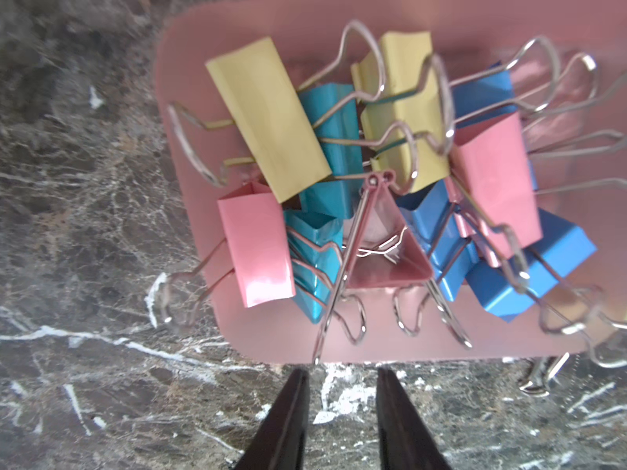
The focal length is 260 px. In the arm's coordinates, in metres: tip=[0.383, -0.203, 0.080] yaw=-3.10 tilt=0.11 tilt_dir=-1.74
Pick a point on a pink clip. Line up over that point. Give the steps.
Pink clip: pixel (248, 208)
Spot straight below the gripper: (340, 280)
Offset right in the picture: about -0.038 m
Offset up in the picture: about 0.052 m
Picture right, in the arm's axes = (cos(yaw), sin(yaw)) = (cos(-3.10), sin(-3.10)) = (-0.999, -0.042)
Picture up, in the arm's axes = (-sin(yaw), cos(yaw)) = (0.042, -0.999)
Move = offset right * picture right + offset up * picture up = -0.038 * (-0.999, -0.042) + 0.052 * (0.042, -0.999) = (0.040, -0.050) m
New position = tip + move = (0.383, -0.203) + (0.040, -0.050) = (0.423, -0.253) m
Length of the move = sqrt(0.040^2 + (-0.050)^2) = 0.064 m
Lined up before the move (within 0.02 m)? 0.064 >= 0.02, so no
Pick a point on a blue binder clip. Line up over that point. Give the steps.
Blue binder clip: pixel (426, 206)
Spot straight below the gripper: (340, 280)
Offset right in the picture: about 0.039 m
Offset up in the picture: about 0.048 m
Picture right, in the arm's axes = (cos(yaw), sin(yaw)) = (cos(-3.10), sin(-3.10)) = (-0.999, -0.042)
Picture up, in the arm's axes = (-sin(yaw), cos(yaw)) = (0.042, -0.999)
Move = offset right * picture right + offset up * picture up = 0.039 * (-0.999, -0.042) + 0.048 * (0.042, -0.999) = (-0.037, -0.050) m
New position = tip + move = (0.383, -0.203) + (-0.037, -0.050) = (0.346, -0.253) m
Length of the move = sqrt((-0.037)^2 + (-0.050)^2) = 0.062 m
Lined up before the move (within 0.02 m)? 0.062 >= 0.02, so no
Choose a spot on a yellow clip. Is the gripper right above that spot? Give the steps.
Yellow clip: pixel (248, 72)
Spot straight below the gripper: (340, 280)
Offset right in the picture: about -0.032 m
Offset up in the picture: about 0.097 m
Picture right, in the arm's axes = (cos(yaw), sin(yaw)) = (cos(-3.10), sin(-3.10)) = (-0.999, -0.042)
Picture up, in the arm's axes = (-sin(yaw), cos(yaw)) = (0.042, -0.999)
Move = offset right * picture right + offset up * picture up = -0.032 * (-0.999, -0.042) + 0.097 * (0.042, -0.999) = (0.036, -0.096) m
New position = tip + move = (0.383, -0.203) + (0.036, -0.096) = (0.419, -0.299) m
Length of the move = sqrt(0.036^2 + (-0.096)^2) = 0.103 m
Lined up (within 0.02 m)? 0.103 >= 0.02, so no
